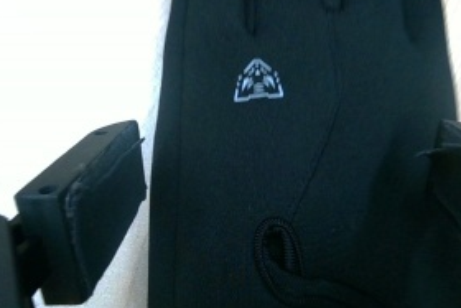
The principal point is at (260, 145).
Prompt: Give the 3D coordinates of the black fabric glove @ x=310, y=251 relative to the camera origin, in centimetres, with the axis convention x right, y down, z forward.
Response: (1.5, 3.1, 10.5)

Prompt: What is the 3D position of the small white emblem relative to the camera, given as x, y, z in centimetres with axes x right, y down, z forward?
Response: (0.0, -2.1, 12.5)

